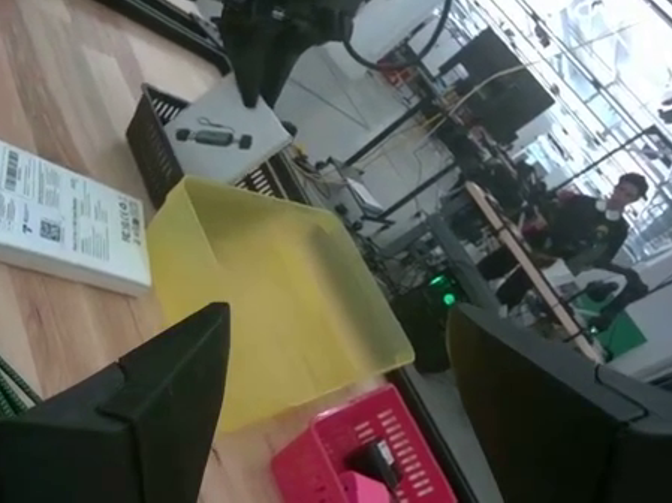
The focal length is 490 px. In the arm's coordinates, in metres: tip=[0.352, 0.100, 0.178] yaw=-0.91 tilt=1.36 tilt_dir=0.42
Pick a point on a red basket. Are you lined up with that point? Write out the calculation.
Red basket: pixel (309, 464)
Going straight down, the gripper lands: below the image
Error right in the image ≈ 0.175 m
Error up in the image ≈ 0.085 m
Image right, in the arm's axes = (cos(yaw), sin(yaw)) = (cos(-0.91), sin(-0.91)) = (0.614, -0.790)
Image up, in the arm's axes = (-sin(yaw), cos(yaw)) = (0.790, 0.614)
Move = error right × image right + error up × image up = 0.175 × (0.614, -0.790) + 0.085 × (0.790, 0.614) = (0.175, -0.086) m
Goal = tip + move = (0.352, 0.100) + (0.175, -0.086) = (0.527, 0.014) m
Length of the move = √(0.175² + (-0.086)²) = 0.195 m
Lined up (within 0.02 m)? 0.195 ≥ 0.02, so no
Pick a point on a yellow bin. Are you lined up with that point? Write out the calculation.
Yellow bin: pixel (255, 250)
Going straight down, the gripper lands: below the image
Error right in the image ≈ 0.145 m
Error up in the image ≈ 0.314 m
Image right, in the arm's axes = (cos(yaw), sin(yaw)) = (cos(-0.91), sin(-0.91)) = (0.614, -0.790)
Image up, in the arm's axes = (-sin(yaw), cos(yaw)) = (0.790, 0.614)
Move = error right × image right + error up × image up = 0.145 × (0.614, -0.790) + 0.314 × (0.790, 0.614) = (0.337, 0.078) m
Goal = tip + move = (0.352, 0.100) + (0.337, 0.078) = (0.689, 0.178) m
Length of the move = √(0.337² + 0.078²) = 0.346 m
Lined up (within 0.02 m)? 0.346 ≥ 0.02, so no
